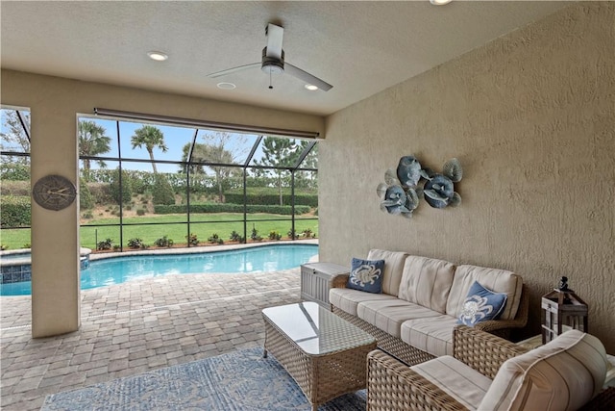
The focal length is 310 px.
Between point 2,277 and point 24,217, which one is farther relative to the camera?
point 24,217

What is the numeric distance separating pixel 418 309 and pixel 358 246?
180 cm

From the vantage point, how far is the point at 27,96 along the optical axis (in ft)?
11.6

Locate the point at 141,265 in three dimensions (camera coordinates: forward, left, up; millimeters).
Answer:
(8617, 4630, -1664)

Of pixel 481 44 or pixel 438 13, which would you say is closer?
pixel 438 13

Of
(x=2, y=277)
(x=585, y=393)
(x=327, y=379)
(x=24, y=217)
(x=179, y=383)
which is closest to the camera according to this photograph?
(x=585, y=393)

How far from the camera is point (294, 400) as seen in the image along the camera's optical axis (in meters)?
2.39

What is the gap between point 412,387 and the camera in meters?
1.52

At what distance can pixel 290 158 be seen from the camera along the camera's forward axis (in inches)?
447

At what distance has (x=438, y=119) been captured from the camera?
3531mm

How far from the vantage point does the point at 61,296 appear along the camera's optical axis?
3.71 m

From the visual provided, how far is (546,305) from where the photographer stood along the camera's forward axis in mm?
2115

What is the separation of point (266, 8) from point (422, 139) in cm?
229

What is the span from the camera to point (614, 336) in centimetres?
223

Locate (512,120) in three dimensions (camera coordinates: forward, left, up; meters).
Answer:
(2.84, -1.89, 0.78)

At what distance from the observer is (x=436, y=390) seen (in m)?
1.47

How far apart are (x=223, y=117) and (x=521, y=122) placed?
379 centimetres

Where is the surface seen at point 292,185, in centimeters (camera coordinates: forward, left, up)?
(937, 45, 61)

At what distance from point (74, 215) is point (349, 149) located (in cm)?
389

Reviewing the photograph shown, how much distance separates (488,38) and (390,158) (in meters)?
1.69

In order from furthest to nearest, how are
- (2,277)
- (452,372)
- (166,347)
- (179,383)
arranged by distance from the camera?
(2,277) > (166,347) > (179,383) > (452,372)

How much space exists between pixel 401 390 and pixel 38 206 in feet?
13.9

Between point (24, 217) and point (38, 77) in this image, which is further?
point (24, 217)
